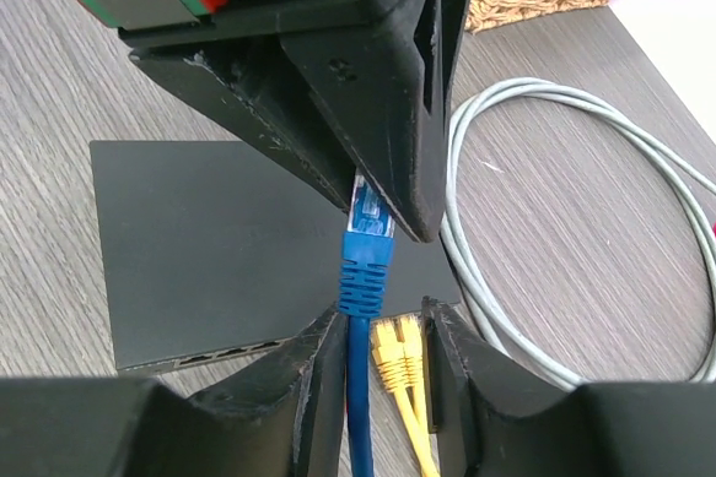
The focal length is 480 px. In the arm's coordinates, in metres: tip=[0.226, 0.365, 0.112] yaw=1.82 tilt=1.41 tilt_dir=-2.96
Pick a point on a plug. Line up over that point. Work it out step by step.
Plug: at (370, 226)
Where the gripper would land: (305, 385)
Gap right in the picture ≈ -0.016 m (as if seen from straight overhead; perspective puts the point's pixel right of the landing spot)
Gap up in the picture ≈ 0.012 m
Picture right, in the arm's axes = (cos(yaw), sin(yaw)) = (cos(1.82), sin(1.82)) = (-0.247, 0.969)
Picture up, in the arm's axes = (-sin(yaw), cos(yaw)) = (-0.969, -0.247)
Move = gap right · picture right + gap up · picture up = -0.016 · (-0.247, 0.969) + 0.012 · (-0.969, -0.247) = (-0.008, -0.018) m
Target = tip + move = (0.226, 0.365) + (-0.008, -0.018) = (0.218, 0.347) m
Length of the move = √((-0.008)² + (-0.018)²) = 0.01970 m
Lined up before the move (within 0.02 m)? 0.01970 < 0.02, so yes
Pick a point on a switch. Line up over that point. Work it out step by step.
Switch: at (222, 245)
Where the gripper would land: (305, 385)
Gap right in the picture ≈ -0.049 m
Gap up in the picture ≈ 0.048 m
Picture right, in the arm's axes = (cos(yaw), sin(yaw)) = (cos(1.82), sin(1.82)) = (-0.247, 0.969)
Picture up, in the arm's axes = (-sin(yaw), cos(yaw)) = (-0.969, -0.247)
Move = gap right · picture right + gap up · picture up = -0.049 · (-0.247, 0.969) + 0.048 · (-0.969, -0.247) = (-0.034, -0.059) m
Target = tip + move = (0.226, 0.365) + (-0.034, -0.059) = (0.192, 0.306) m
Length of the move = √((-0.034)² + (-0.059)²) = 0.068 m
Lined up before the move (within 0.02 m)? 0.068 ≥ 0.02, so no
